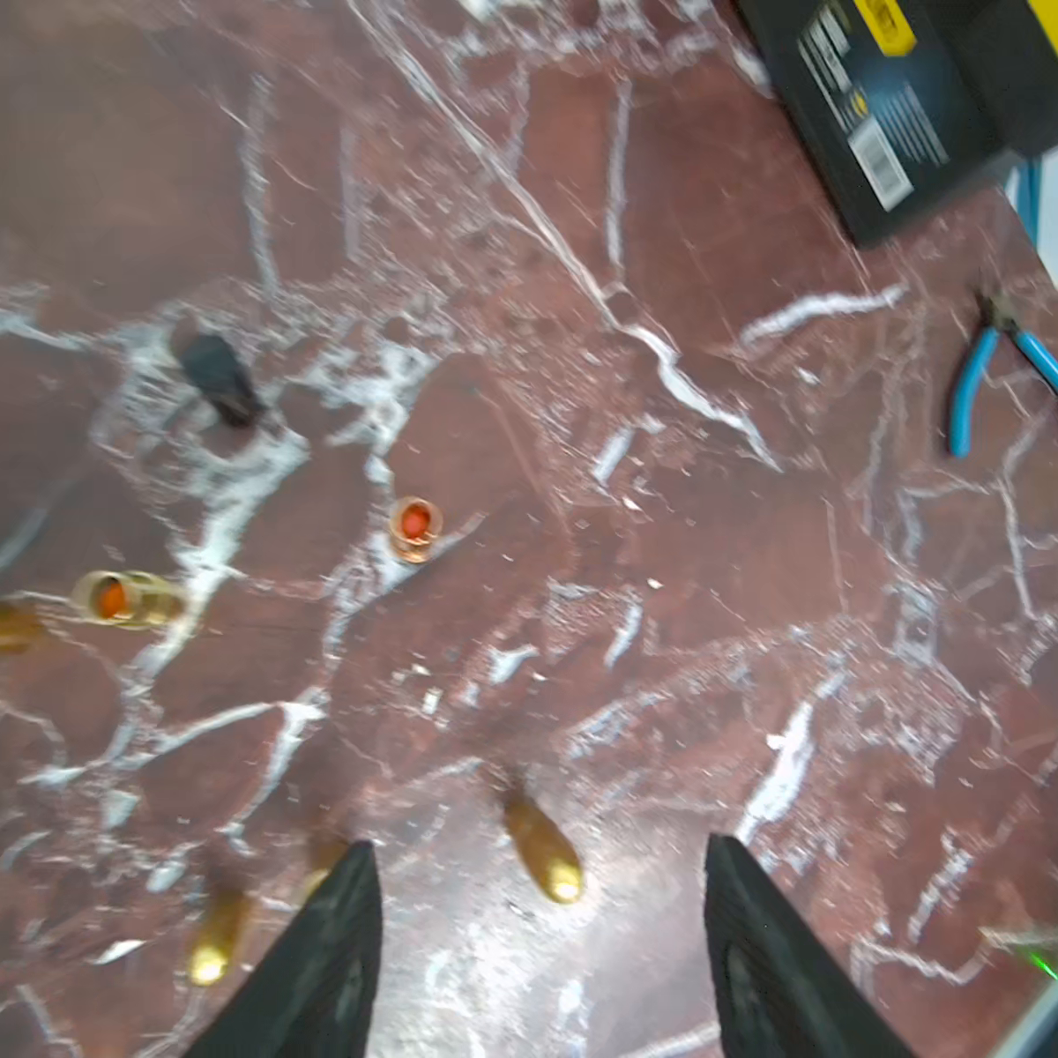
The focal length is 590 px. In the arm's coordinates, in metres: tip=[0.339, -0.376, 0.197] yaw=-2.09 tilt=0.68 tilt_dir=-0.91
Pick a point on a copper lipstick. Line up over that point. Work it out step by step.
Copper lipstick: pixel (415, 529)
Going straight down, the gripper lands at: (425, 710)
Error right in the picture ~ -0.012 m
Error up in the picture ~ 0.069 m
Picture right, in the arm's axes = (cos(yaw), sin(yaw)) = (cos(-2.09), sin(-2.09)) = (-0.496, -0.868)
Picture up, in the arm's axes = (-sin(yaw), cos(yaw)) = (0.868, -0.496)
Move = error right * picture right + error up * picture up = -0.012 * (-0.496, -0.868) + 0.069 * (0.868, -0.496) = (0.066, -0.024) m
Target = tip + move = (0.339, -0.376) + (0.066, -0.024) = (0.405, -0.400) m
Distance to move = sqrt(0.066**2 + (-0.024)**2) = 0.070 m
Already lined up (within 0.02 m)? 0.070 >= 0.02, so no
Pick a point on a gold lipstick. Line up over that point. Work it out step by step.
Gold lipstick: pixel (115, 595)
Going straight down, the gripper lands at: (425, 710)
Error right in the picture ~ -0.109 m
Error up in the picture ~ 0.046 m
Picture right, in the arm's axes = (cos(yaw), sin(yaw)) = (cos(-2.09), sin(-2.09)) = (-0.496, -0.868)
Picture up, in the arm's axes = (-sin(yaw), cos(yaw)) = (0.868, -0.496)
Move = error right * picture right + error up * picture up = -0.109 * (-0.496, -0.868) + 0.046 * (0.868, -0.496) = (0.094, 0.072) m
Target = tip + move = (0.339, -0.376) + (0.094, 0.072) = (0.433, -0.304) m
Distance to move = sqrt(0.094**2 + 0.072**2) = 0.118 m
Already lined up (within 0.02 m)? 0.118 >= 0.02, so no
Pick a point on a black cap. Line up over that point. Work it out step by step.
Black cap: pixel (220, 376)
Going straight down, the gripper lands at: (425, 710)
Error right in the picture ~ -0.085 m
Error up in the picture ~ 0.124 m
Picture right, in the arm's axes = (cos(yaw), sin(yaw)) = (cos(-2.09), sin(-2.09)) = (-0.496, -0.868)
Picture up, in the arm's axes = (-sin(yaw), cos(yaw)) = (0.868, -0.496)
Move = error right * picture right + error up * picture up = -0.085 * (-0.496, -0.868) + 0.124 * (0.868, -0.496) = (0.150, 0.012) m
Target = tip + move = (0.339, -0.376) + (0.150, 0.012) = (0.489, -0.364) m
Distance to move = sqrt(0.150**2 + 0.012**2) = 0.150 m
Already lined up (within 0.02 m)? 0.150 >= 0.02, so no
